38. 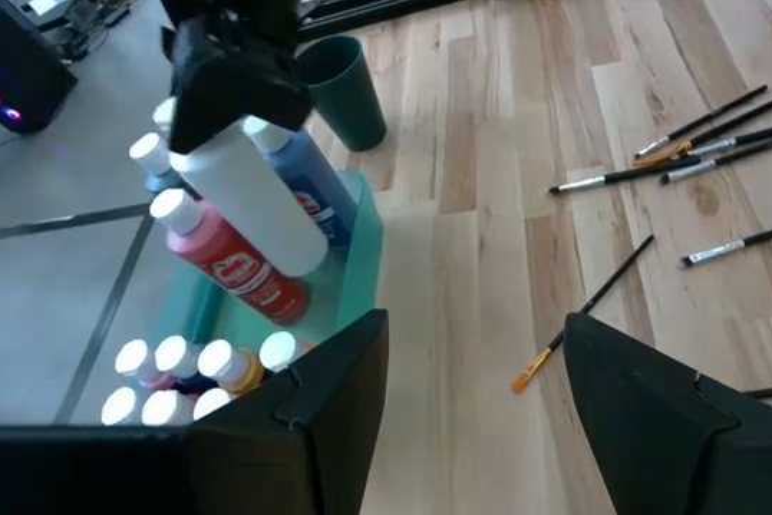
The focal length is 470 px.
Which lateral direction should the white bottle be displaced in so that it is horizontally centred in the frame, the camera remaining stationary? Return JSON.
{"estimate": "right"}

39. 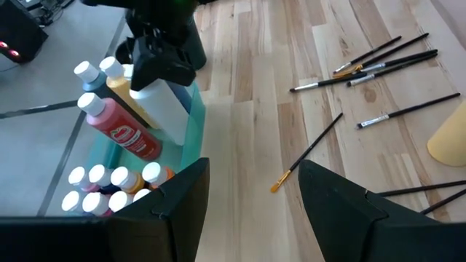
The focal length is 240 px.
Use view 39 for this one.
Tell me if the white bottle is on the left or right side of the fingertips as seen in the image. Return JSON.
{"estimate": "left"}

